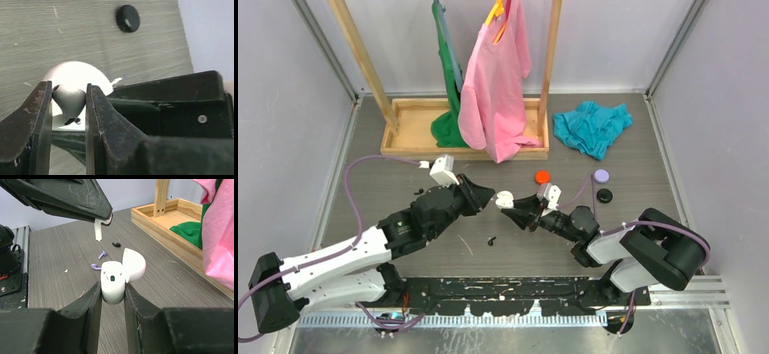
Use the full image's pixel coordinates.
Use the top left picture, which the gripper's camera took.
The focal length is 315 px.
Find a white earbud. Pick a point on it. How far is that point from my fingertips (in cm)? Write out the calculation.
Where the fingertips would meet: pixel (66, 91), depth ≈ 14.9 cm
White earbud: pixel (71, 100), depth ≈ 14.8 cm
Forward = object depth − fingertip depth = 14.8 − 14.9 = -0.1 cm
Right of the fingertips ≈ 0.2 cm
Down from the fingertips ≈ 0.4 cm
Straight-line distance = √(forward² + right² + down²) = √((-0.1)² + 0.2² + 0.4²) = 0.5 cm
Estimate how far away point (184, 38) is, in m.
0.698
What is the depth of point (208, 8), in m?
0.699
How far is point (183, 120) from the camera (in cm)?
22.8
